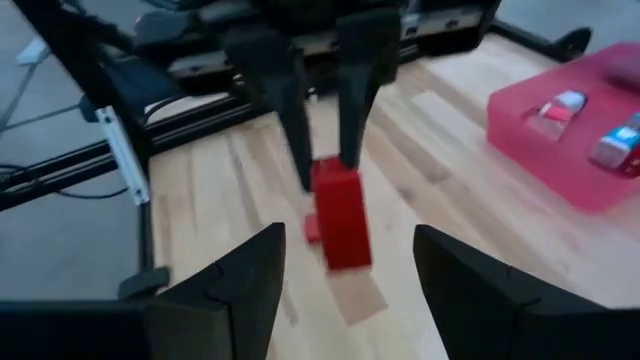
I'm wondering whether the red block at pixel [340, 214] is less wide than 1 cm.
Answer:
No.
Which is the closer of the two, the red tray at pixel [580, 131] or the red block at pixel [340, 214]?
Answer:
The red block.
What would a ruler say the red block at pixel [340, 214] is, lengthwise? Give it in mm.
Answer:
54 mm.
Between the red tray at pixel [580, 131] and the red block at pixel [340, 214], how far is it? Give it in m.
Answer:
0.477 m.
